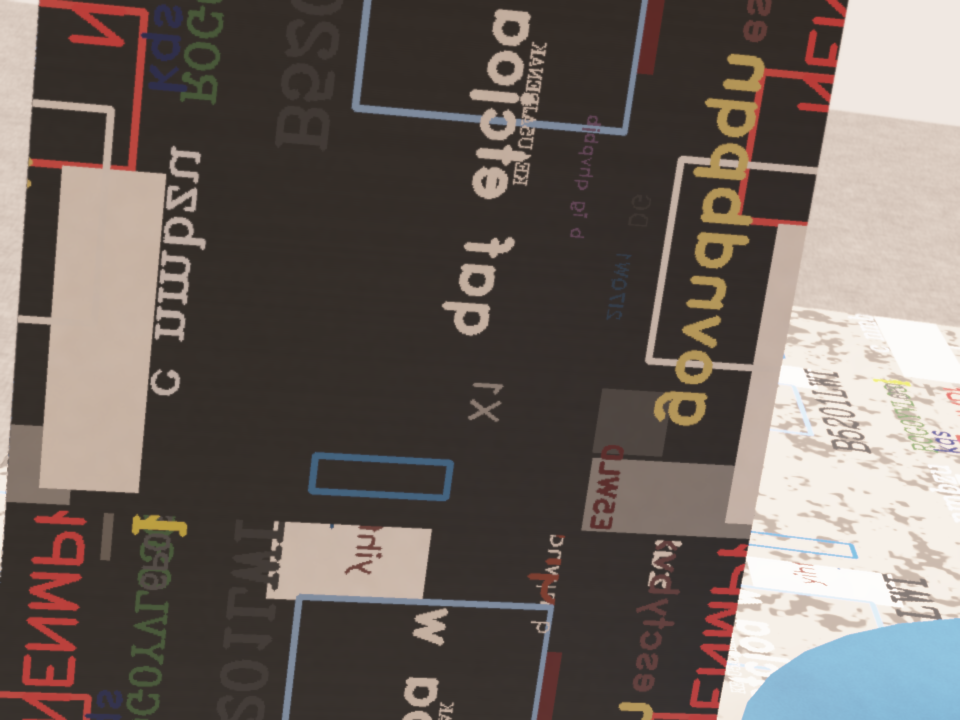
Q1. From this vantage point, how far off is the point at column 673, row 341 (millimetres)? Digits only.
A1. 539

Q2. Estimate the camera's range to the point at column 722, row 312. (Unit: millimetres) Digits only.
A2. 539

Q3. Range to the point at column 124, row 597 (millimetres)? Digits only.
A3. 536

Q4. How much distance separates the camera from the point at column 719, row 354 (millimetres)? Digits only.
A4. 542

Q5. Is the point at column 1, row 453 nearer than 3500 mm to the camera or not?
A5. yes

Q6. How far is the point at column 875, row 123 from me, looking through this camera (millimetres)? Digits only.
A6. 5060

Q7. Is it more than 310 mm from the camera to the point at column 64, row 525?
A7. yes

